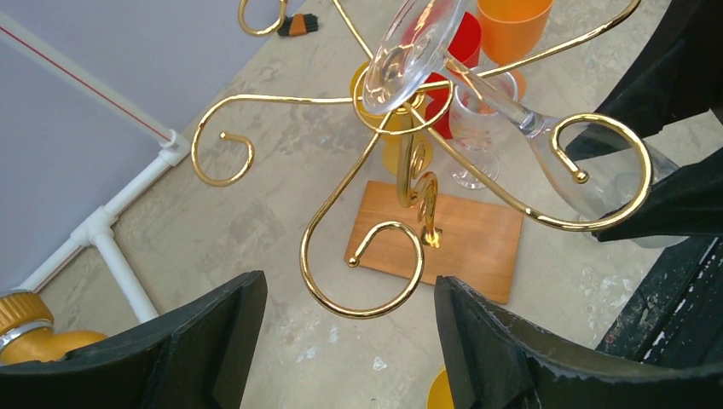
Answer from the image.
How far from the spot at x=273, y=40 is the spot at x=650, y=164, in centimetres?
67.6 cm
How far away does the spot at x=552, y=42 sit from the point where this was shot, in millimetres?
553 mm
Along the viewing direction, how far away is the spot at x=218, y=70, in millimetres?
643 mm
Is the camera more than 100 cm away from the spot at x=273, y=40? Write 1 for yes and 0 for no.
0
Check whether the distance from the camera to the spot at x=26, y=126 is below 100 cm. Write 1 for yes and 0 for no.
1
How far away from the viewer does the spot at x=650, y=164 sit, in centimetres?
14.4 cm
